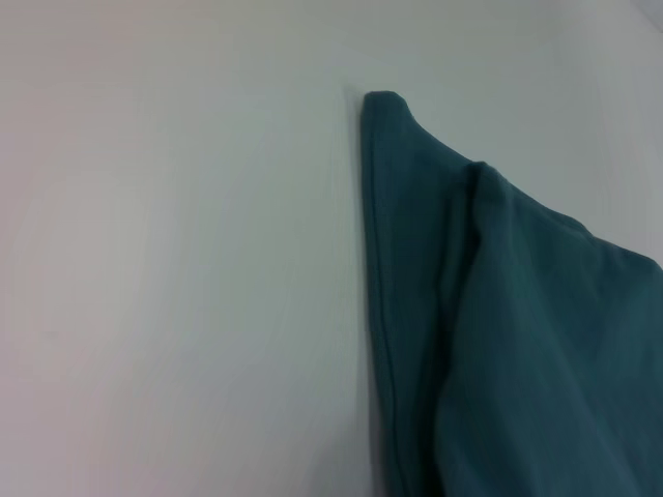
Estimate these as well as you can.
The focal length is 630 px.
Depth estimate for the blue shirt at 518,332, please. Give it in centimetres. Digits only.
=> 24.7
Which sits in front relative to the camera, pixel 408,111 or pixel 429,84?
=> pixel 408,111
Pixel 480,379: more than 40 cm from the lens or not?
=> No.
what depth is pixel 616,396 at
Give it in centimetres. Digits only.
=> 30.4
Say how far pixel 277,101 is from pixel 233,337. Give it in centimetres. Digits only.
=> 11.9
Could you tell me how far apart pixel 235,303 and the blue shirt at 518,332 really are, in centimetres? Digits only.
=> 11.3
